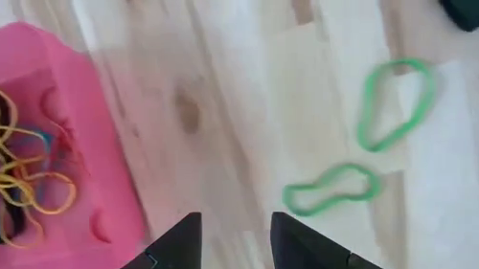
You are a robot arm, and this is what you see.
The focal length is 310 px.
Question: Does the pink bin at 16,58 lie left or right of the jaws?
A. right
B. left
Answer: B

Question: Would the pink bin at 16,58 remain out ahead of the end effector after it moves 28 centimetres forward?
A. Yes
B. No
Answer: B

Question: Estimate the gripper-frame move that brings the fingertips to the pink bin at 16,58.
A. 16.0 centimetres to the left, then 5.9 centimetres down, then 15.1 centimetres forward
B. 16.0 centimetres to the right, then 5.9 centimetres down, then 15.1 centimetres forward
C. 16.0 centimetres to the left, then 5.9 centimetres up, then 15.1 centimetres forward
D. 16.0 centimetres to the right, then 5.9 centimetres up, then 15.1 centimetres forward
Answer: C

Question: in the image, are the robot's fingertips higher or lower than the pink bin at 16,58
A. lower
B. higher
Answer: A

